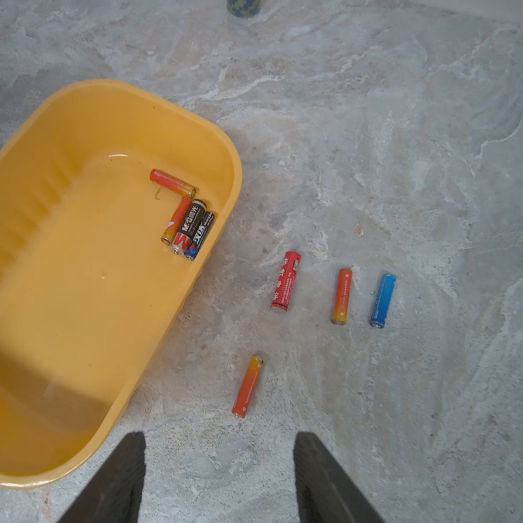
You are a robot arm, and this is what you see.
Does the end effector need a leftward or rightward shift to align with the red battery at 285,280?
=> right
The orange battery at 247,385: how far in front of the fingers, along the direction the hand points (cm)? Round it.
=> 10
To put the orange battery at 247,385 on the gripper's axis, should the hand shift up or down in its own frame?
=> down
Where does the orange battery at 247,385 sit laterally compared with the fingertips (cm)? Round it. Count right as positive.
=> 2
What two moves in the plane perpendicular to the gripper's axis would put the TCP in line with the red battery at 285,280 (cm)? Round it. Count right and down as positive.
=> (5, 2)
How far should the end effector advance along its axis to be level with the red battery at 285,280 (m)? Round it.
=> 0.15
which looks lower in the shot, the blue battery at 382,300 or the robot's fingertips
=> the robot's fingertips
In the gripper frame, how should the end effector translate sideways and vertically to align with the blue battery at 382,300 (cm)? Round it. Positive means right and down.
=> (13, 4)
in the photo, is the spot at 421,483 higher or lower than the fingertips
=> lower
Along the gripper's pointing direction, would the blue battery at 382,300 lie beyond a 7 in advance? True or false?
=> false
